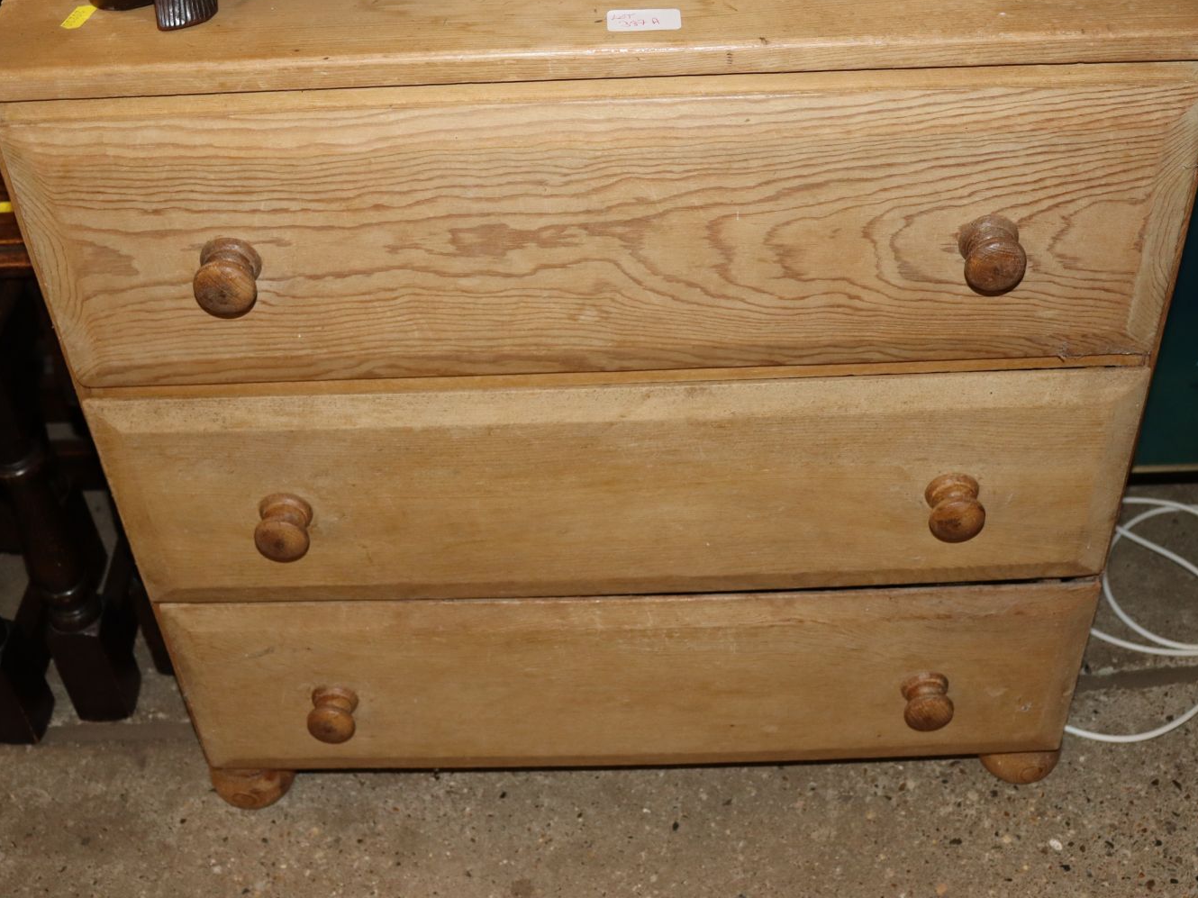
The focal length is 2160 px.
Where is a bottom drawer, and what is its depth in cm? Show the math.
Position in the image: (629, 675)
Edge pixels: (179, 683), (1078, 662)
Apparent size = √((1078 − 179)² + (683 − 662)²) = 899 px
Physical size ≈ 71.5 cm
Distance = focal length × physical size ÷ apparent size = 2160 × 71.5 ÷ 899 = 171.8 cm
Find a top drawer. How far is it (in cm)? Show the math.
Position in the image: (606, 221)
Edge pixels: (27, 238), (1185, 204)
Apparent size = √((1185 − 27)² + (238 − 204)²) = 1158 px
Physical size ≈ 77.1 cm
Distance = focal length × physical size ÷ apparent size = 2160 × 77.1 ÷ 1158 = 143.8 cm
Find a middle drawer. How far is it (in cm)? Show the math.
Position in the image: (621, 482)
Edge pixels: (120, 499), (1123, 473)
Apparent size = √((1123 − 120)² + (499 − 473)²) = 1003 px
Physical size ≈ 73.6 cm
Distance = focal length × physical size ÷ apparent size = 2160 × 73.6 ÷ 1003 = 158.5 cm
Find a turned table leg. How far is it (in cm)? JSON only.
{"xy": [49, 534], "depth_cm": 181.9}
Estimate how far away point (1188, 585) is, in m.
2.061
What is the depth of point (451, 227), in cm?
143.6
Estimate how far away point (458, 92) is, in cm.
139.2
